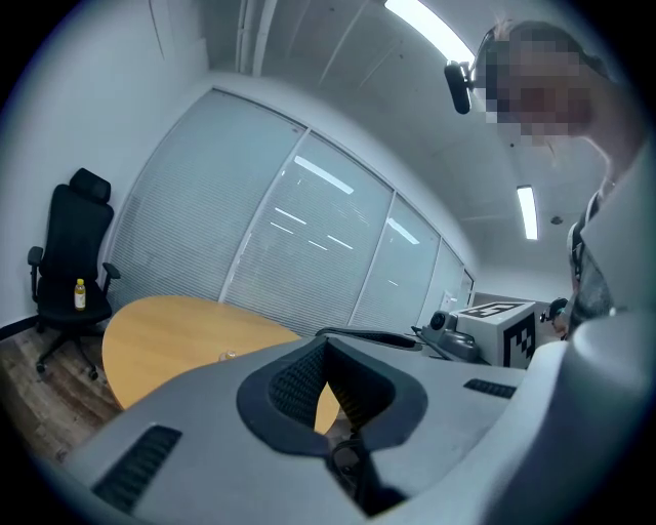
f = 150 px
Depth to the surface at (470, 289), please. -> 2.8 metres
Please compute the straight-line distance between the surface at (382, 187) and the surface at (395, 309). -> 1.4 metres
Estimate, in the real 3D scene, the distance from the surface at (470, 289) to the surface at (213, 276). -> 4.5 metres
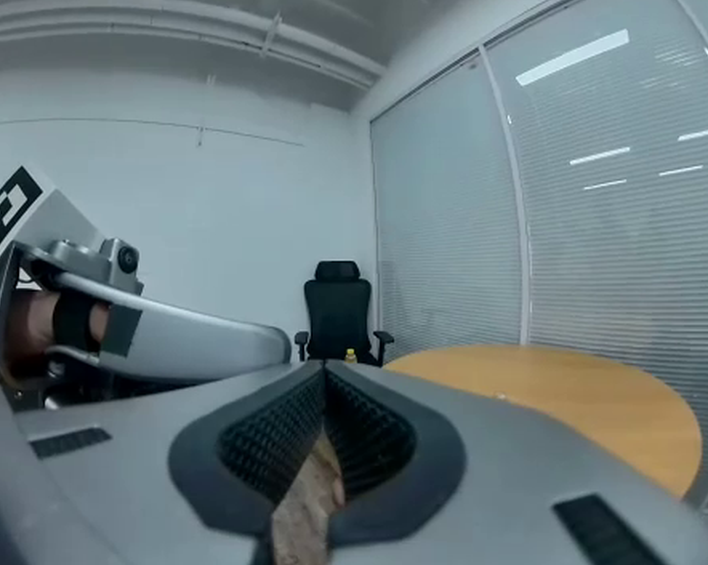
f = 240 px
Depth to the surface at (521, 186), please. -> 1.0 metres
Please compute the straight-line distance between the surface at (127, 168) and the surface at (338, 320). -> 1.9 metres
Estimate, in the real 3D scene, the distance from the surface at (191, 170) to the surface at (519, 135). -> 2.1 metres
